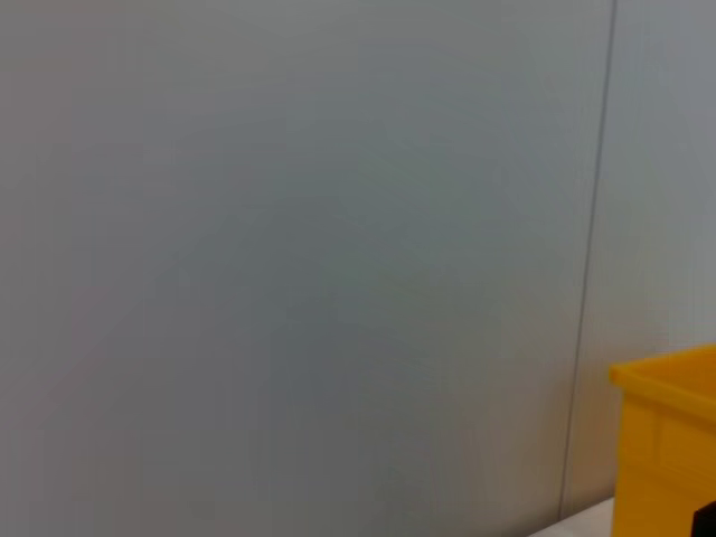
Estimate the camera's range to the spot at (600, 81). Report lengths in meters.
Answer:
0.434 m
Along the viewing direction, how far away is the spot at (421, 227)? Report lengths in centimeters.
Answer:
36.5 cm
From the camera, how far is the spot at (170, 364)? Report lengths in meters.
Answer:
0.296 m
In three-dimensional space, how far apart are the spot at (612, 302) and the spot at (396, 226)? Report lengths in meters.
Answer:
0.211 m
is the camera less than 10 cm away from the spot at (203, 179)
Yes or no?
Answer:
No
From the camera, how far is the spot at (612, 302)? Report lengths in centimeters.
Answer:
48.4 cm
